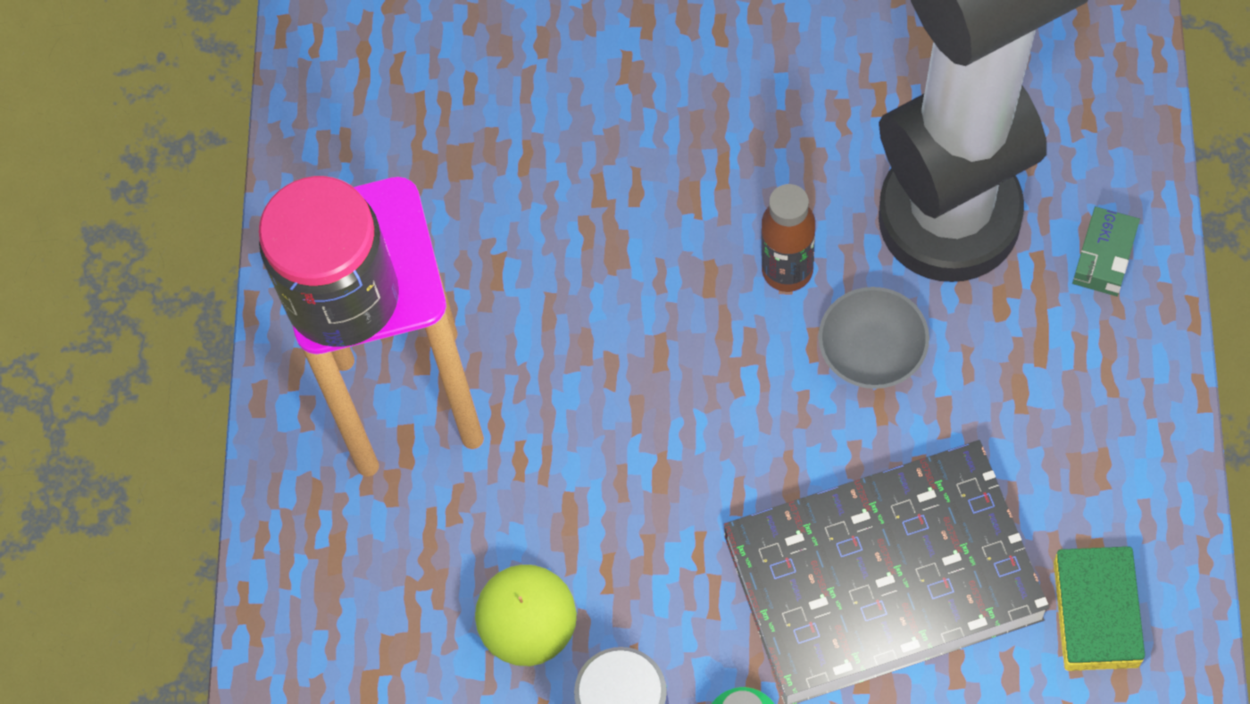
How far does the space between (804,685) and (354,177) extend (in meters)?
0.579

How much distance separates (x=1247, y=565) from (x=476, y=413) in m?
1.099

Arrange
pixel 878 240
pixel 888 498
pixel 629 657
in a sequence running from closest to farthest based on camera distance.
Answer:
pixel 629 657
pixel 888 498
pixel 878 240

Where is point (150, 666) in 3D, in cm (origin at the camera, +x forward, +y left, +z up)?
(264.3, 51.9, -34.3)

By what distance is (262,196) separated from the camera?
6.641 feet

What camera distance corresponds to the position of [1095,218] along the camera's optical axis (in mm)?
1948

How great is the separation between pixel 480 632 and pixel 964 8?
0.599 meters

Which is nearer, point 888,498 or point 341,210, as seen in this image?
point 341,210

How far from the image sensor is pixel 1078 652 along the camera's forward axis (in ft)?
5.932

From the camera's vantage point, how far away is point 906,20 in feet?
6.747

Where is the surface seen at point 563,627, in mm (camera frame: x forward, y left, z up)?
(1811, 46, -206)

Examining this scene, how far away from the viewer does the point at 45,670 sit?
8.687 feet

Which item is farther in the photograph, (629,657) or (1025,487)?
(1025,487)

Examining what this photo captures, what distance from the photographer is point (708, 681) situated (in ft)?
6.048

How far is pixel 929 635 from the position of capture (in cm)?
181.4

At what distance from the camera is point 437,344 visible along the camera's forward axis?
1.729 metres

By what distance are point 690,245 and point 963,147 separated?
284mm
